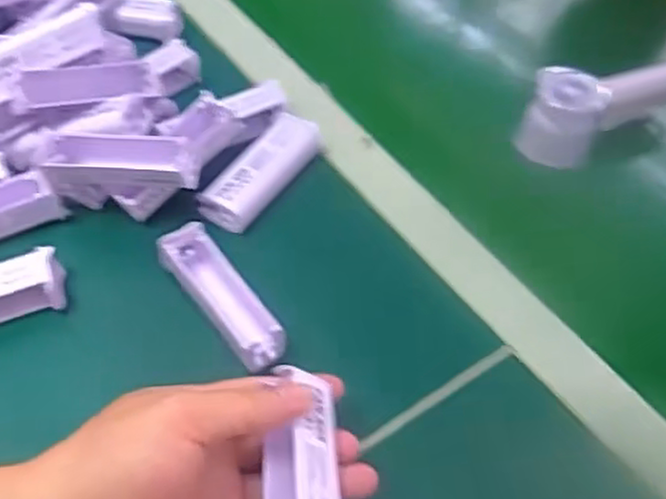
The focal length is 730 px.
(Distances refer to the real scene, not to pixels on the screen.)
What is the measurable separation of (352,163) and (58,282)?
23.3 centimetres

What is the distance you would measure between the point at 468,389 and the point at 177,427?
0.201 metres

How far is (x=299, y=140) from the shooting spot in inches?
21.01

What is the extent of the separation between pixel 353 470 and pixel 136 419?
0.356ft

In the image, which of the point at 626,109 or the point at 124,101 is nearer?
the point at 124,101

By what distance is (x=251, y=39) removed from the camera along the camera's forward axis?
0.678 meters

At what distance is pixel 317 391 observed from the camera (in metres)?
0.369

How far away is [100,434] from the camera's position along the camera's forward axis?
309mm

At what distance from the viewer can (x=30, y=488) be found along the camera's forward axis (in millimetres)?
299

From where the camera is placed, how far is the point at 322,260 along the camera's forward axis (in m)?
0.512

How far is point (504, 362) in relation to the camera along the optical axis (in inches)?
17.97

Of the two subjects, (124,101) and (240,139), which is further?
(240,139)

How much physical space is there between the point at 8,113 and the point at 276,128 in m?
0.186

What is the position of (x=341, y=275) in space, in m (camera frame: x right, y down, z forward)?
(0.006, 0.018, 0.509)

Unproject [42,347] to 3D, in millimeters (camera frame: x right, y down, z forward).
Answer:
(-182, 62, 459)

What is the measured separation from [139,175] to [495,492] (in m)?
0.290

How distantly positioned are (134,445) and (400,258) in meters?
0.257

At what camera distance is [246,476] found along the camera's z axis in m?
0.363

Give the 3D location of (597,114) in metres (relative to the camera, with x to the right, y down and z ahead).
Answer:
(0.196, -0.100, 0.540)

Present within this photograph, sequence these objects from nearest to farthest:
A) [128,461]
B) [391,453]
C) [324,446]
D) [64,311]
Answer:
[128,461]
[324,446]
[391,453]
[64,311]

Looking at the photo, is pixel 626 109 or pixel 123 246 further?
pixel 626 109

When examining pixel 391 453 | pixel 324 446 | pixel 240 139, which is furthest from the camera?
pixel 240 139

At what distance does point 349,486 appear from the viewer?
0.352m
